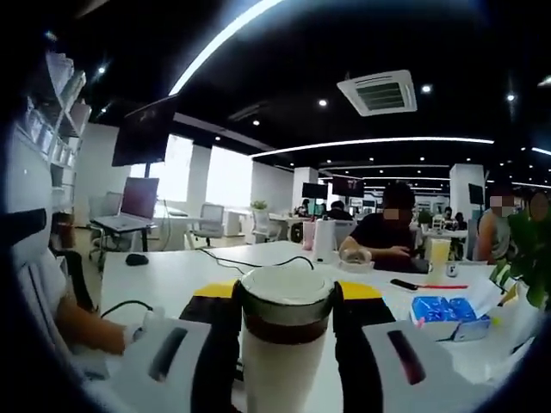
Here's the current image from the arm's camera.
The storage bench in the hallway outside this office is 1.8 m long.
Q1. Pick the farther one: the point seen at x=287, y=297 or point x=189, y=160.
A1. Point x=189, y=160 is the more distant one.

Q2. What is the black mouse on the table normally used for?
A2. Controlling a computer's pointer

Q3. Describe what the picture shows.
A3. A gripper holds a cylindrical container above a white table in a busy open-plan office, with people seated around and a dark ceiling with bright strip lights overhead.

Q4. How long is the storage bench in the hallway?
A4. The storage bench in the hallway is 1.8 m long.

Q5. Does point x=384, y=181 appear deeper in the image than point x=258, y=59?
A5. yes

Q6. Check whether point x=237, y=258 lies at a greater depth than point x=242, y=225.
A6. no

Q7. distance camera the laptop seen at x=134, y=206
Measure in cm.
A7. I'd estimate 76 centimeters.

